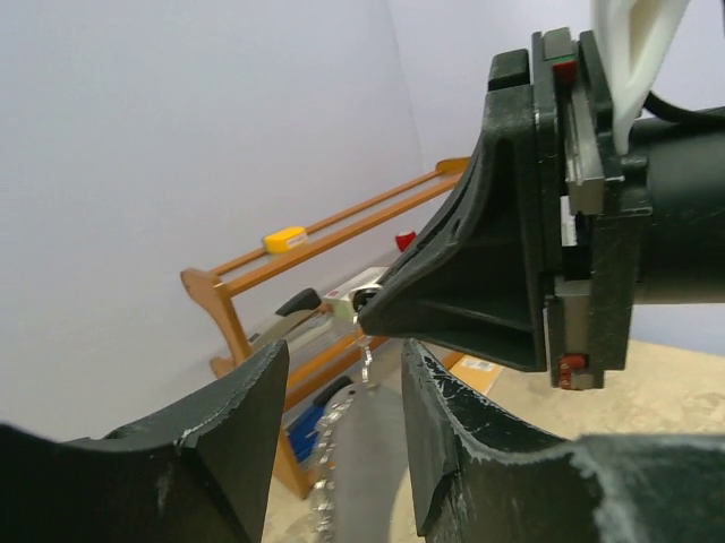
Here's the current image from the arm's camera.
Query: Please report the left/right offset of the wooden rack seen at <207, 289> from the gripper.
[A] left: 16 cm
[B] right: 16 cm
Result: [A] left: 16 cm
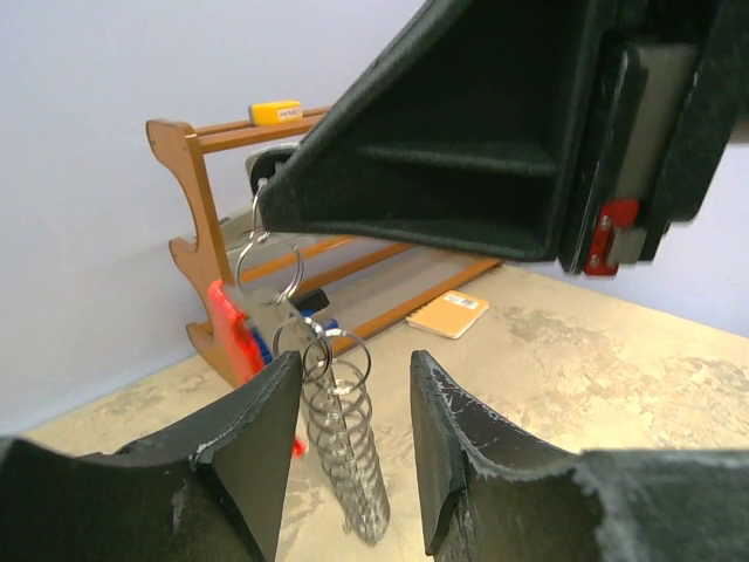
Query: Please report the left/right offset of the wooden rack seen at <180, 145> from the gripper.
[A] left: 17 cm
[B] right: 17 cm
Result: [A] left: 17 cm
